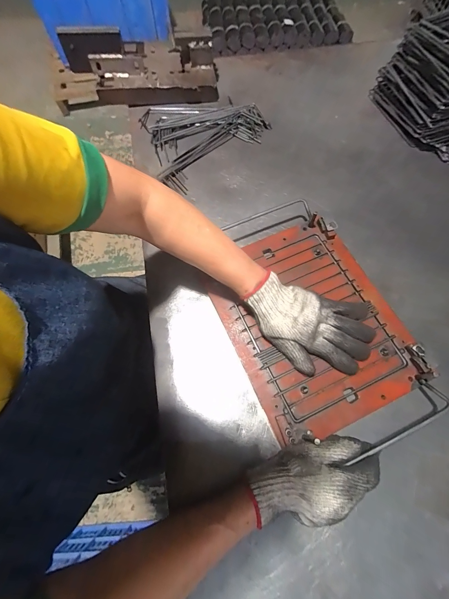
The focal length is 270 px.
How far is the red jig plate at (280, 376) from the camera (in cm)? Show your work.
Edge pixels: (271, 235), (358, 420)
Physical size ≈ 31.0 cm
Size in pixels = sqrt((358 - 271)^2 + (420 - 235)^2) = 204 px
Depth = focal length * physical size / size in pixels = 270 * 31.0 / 204 = 41.0 cm
